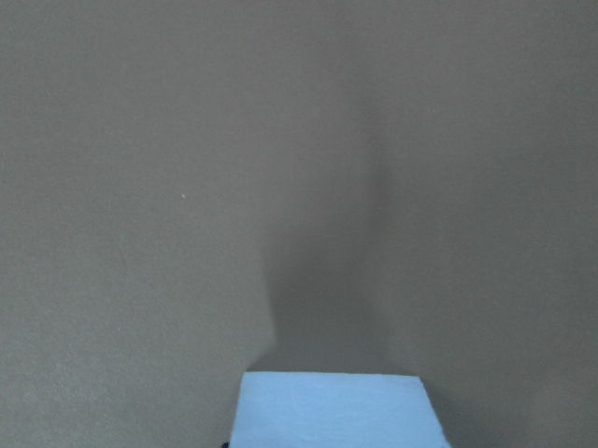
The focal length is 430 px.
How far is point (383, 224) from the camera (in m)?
0.143
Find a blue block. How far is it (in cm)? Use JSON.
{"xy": [287, 410], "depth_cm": 13.2}
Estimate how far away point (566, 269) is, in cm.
14.5
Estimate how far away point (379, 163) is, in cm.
13.8
